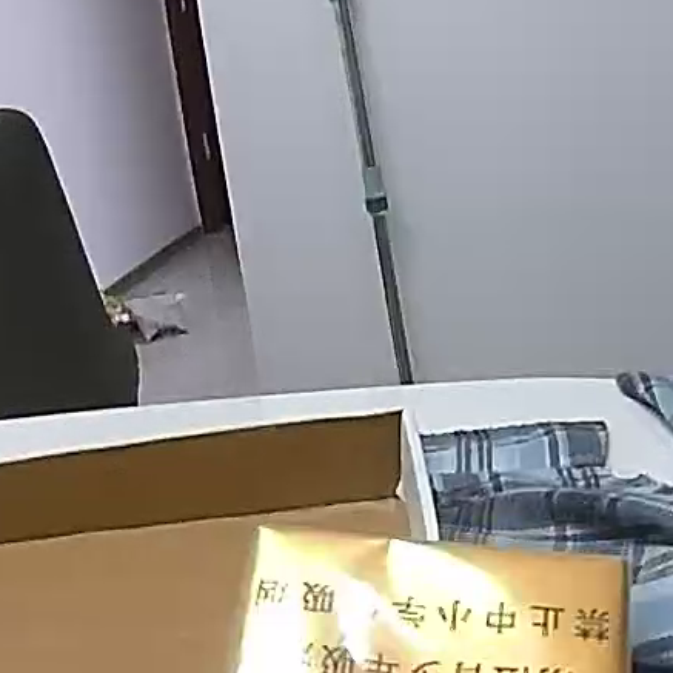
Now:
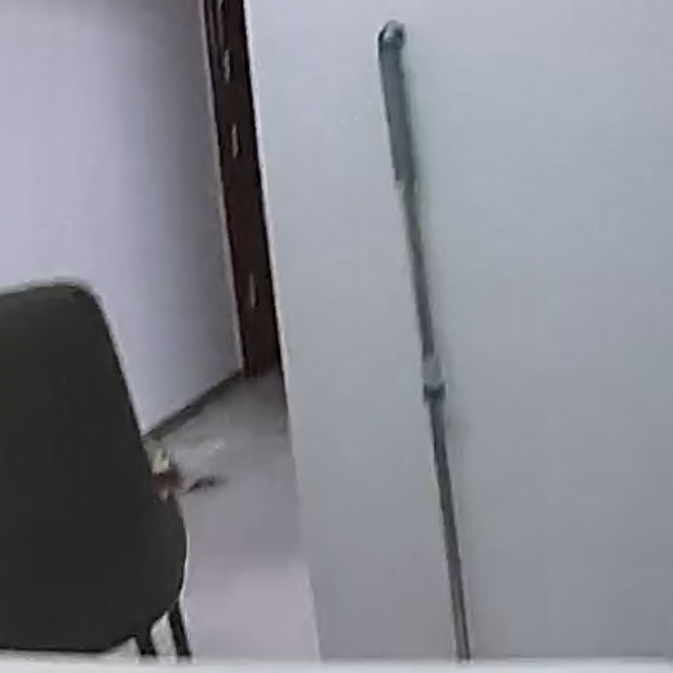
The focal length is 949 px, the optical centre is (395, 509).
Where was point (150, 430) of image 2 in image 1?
[106, 279]
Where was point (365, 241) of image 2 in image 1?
[302, 60]
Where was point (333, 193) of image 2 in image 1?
[268, 15]
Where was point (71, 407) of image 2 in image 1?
[12, 231]
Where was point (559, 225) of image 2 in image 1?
[495, 34]
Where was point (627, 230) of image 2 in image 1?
[563, 36]
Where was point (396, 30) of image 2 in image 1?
out of view
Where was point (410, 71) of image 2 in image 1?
out of view
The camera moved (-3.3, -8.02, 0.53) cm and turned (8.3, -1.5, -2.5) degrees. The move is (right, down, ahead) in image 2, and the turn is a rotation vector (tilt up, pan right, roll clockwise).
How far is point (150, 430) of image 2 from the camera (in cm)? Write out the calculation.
Match in image 1: (106, 279)
Lens distortion: too large to triangulate
Depth ~ 359.2 cm
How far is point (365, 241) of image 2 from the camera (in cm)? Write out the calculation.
Match in image 1: (302, 60)
Lens distortion: too large to triangulate
Depth ~ 140.0 cm
